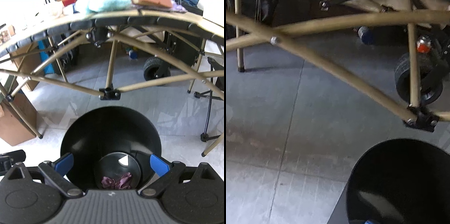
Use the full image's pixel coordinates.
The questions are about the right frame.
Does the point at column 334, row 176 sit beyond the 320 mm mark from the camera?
Yes
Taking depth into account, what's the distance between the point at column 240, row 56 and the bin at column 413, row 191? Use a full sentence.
Taking depth into account, the point at column 240, row 56 and the bin at column 413, row 191 are 647 mm apart.
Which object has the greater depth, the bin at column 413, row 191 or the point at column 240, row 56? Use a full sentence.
In terms of distance to the camera, between the bin at column 413, row 191 and the point at column 240, row 56 the larger belongs to the point at column 240, row 56.
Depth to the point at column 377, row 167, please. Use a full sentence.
The distance between the lens and the point at column 377, row 167 is 368 mm.
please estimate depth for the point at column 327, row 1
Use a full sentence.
By my estimate, the point at column 327, row 1 is 709 mm from the camera.
